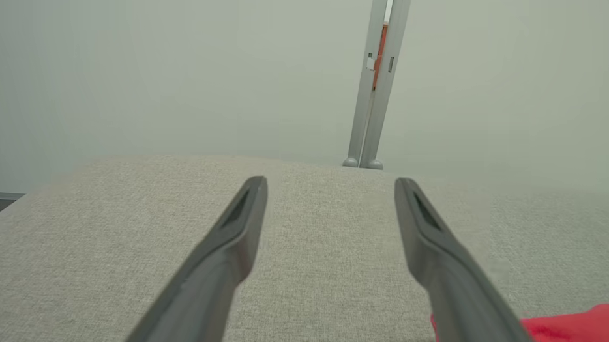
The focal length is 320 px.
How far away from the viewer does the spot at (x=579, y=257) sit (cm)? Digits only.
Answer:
32.1
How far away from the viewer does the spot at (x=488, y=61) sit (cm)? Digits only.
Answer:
71.7
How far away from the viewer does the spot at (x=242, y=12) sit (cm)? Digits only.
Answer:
67.5
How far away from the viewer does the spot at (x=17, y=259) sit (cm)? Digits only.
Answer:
27.9
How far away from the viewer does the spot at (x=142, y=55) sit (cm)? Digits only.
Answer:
71.3
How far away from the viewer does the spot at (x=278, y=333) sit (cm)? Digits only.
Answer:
22.9
